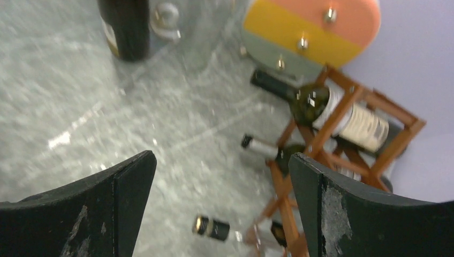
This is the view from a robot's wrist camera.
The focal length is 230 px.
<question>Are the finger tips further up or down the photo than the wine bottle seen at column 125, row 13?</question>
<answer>down</answer>
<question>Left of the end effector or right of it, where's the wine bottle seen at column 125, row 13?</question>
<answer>left</answer>
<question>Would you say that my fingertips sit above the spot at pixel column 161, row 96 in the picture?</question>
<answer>no</answer>
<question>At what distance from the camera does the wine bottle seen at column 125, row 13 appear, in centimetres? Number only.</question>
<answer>32.7</answer>
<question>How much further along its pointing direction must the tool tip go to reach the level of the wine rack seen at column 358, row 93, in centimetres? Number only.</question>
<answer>15.9</answer>
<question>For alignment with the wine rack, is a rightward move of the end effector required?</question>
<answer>yes</answer>
